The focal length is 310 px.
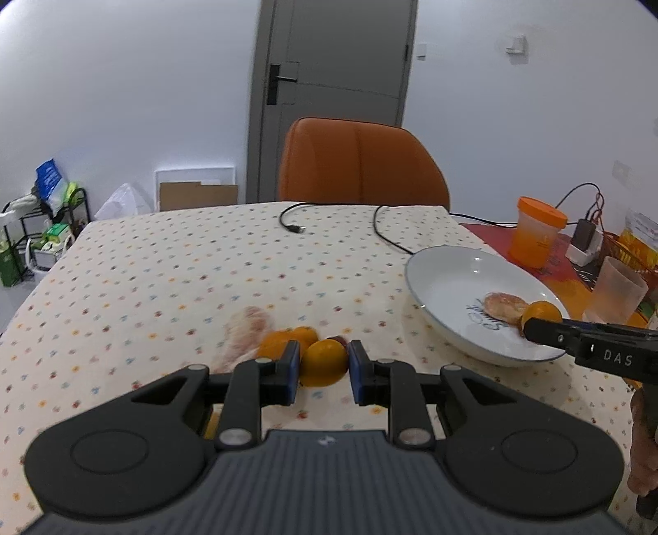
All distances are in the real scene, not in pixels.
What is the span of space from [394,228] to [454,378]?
1.426 feet

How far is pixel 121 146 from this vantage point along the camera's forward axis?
1296mm

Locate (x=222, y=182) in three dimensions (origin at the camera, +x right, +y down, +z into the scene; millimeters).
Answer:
(-574, -512, 1568)

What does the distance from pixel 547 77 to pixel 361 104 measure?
1.081m

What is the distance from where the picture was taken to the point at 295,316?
28.9 centimetres

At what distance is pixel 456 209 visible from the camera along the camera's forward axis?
1.302 m

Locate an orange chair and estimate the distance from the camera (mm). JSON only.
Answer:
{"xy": [361, 165], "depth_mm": 717}

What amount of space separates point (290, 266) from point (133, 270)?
19.7cm

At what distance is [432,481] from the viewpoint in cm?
4.5

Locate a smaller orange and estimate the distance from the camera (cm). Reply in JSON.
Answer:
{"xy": [323, 362], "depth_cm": 13.1}

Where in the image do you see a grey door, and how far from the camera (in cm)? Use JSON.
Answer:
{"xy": [329, 94], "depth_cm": 147.8}

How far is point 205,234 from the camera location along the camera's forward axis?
0.411 meters

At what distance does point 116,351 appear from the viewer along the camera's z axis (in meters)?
0.215

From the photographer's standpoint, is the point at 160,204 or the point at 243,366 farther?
the point at 160,204

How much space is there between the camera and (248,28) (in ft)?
3.830

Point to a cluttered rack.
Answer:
(41, 231)

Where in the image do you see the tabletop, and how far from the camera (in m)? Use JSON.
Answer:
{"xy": [172, 264], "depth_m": 0.342}

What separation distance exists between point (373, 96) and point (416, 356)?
1696mm

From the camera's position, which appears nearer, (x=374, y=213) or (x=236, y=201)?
(x=374, y=213)

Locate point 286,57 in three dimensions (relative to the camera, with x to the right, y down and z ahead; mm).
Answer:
(-213, -1141, 1305)

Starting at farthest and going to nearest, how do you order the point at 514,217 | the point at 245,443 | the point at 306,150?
the point at 514,217 > the point at 306,150 > the point at 245,443

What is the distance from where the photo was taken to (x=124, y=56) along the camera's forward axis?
1.031 metres
